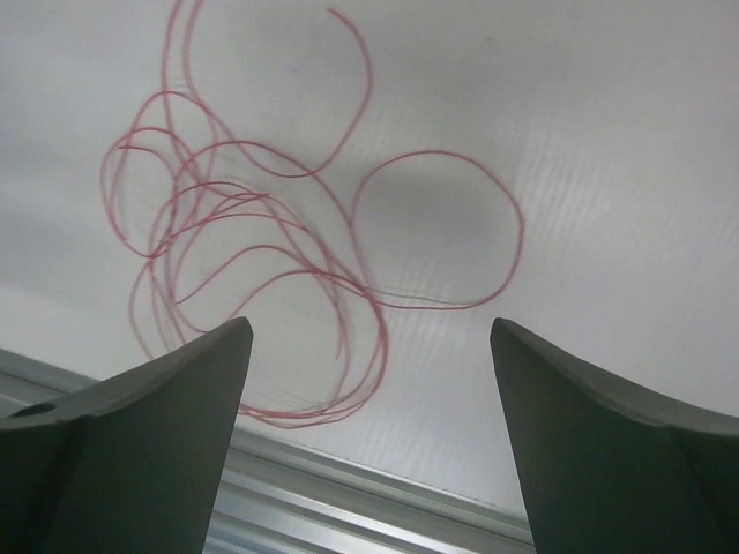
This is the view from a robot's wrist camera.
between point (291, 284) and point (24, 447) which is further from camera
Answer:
point (291, 284)
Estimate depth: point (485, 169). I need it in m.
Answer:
0.237
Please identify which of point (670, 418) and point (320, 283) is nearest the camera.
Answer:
point (670, 418)
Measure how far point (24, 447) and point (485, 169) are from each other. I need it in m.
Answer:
0.224
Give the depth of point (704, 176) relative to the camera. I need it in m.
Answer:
0.221
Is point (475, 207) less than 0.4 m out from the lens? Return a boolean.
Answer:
true
